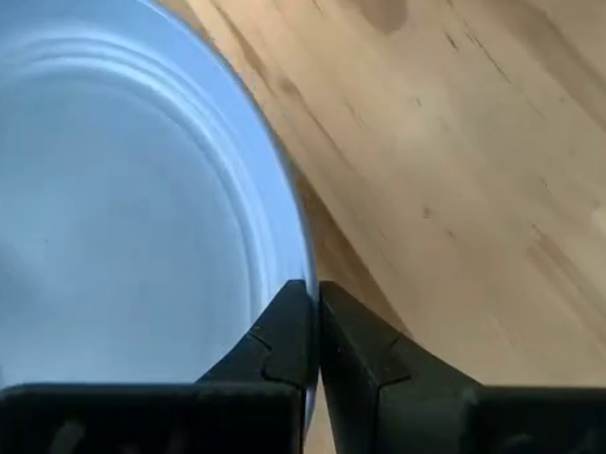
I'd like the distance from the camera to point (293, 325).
About 78 mm
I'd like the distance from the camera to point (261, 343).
About 70 mm
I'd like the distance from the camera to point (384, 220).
About 167 mm
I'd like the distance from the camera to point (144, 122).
About 131 mm
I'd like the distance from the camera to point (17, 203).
About 145 mm
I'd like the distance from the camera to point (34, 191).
About 143 mm
